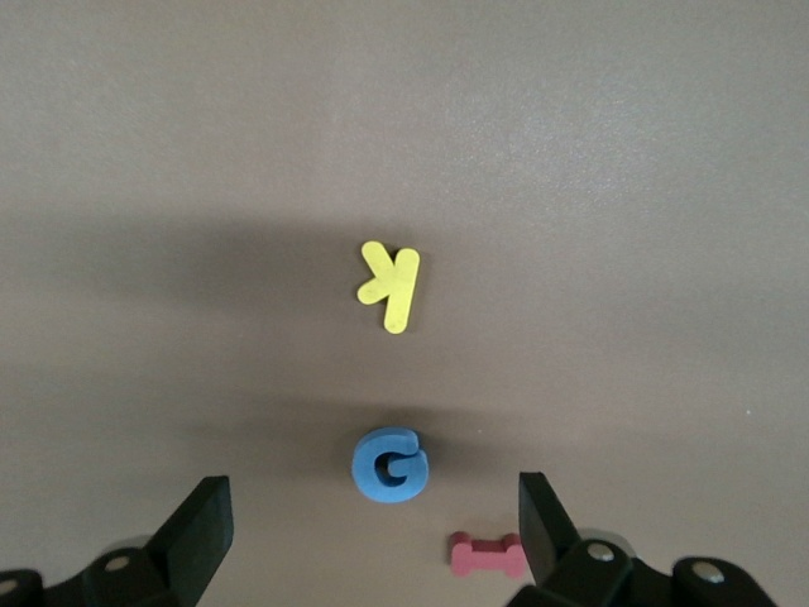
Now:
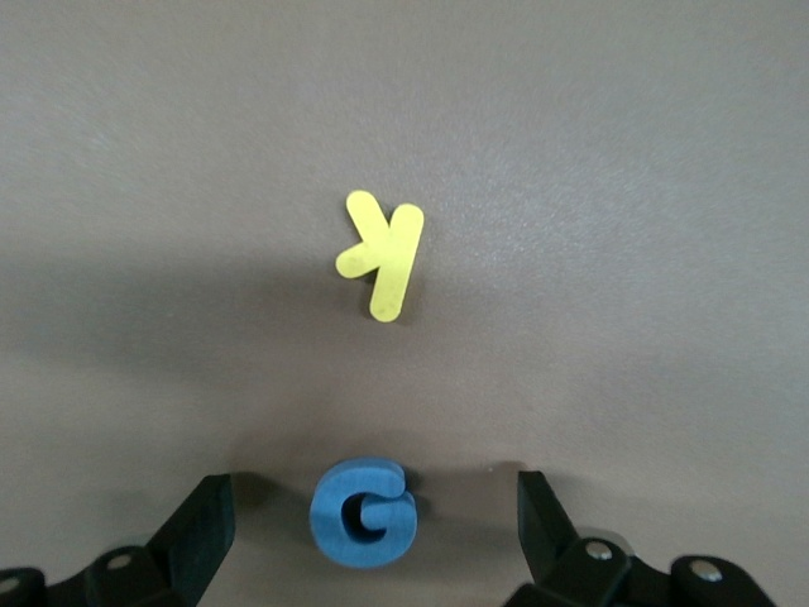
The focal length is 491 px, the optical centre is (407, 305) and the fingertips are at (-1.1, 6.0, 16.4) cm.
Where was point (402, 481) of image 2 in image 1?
[416, 443]
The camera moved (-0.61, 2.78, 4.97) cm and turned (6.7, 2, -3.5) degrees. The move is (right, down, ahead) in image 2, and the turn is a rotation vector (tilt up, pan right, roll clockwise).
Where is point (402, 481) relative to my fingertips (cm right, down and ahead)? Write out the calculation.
Same point in image 1: (416, 443)
Lens distortion: small
Without the rotation = (416, 443) rotated by (-6.7, -2, 3.5) degrees = (388, 507)
Parallax in y = 507 - 481 = 26 px
Pixels from centre = 507 - 305 = 202 px
Depth = (focal length · move down - pixels from centre · move ahead) / parallax = (491 · 2.78 - 202 · 4.97) / 26 = (1364.98 - 1003.94) / 26 = 361.04 / 26 = 13.9 cm
Right of the camera = (x - centre x) · depth / focal length = (402 - 407) · 13.9 / 491 = -0.1 cm
Down from the camera = (y - centre y) · depth / focal length = (481 - 305) · 13.9 / 491 = 5.0 cm
From the fingertips = (right, down, depth) - fingertips = (-0.1, 5.0, 13.9) - (-1.1, 6.0, 16.4) = (1.0, -1.0, -2.5) cm
Would the fingertips close on that exact spot? maybe
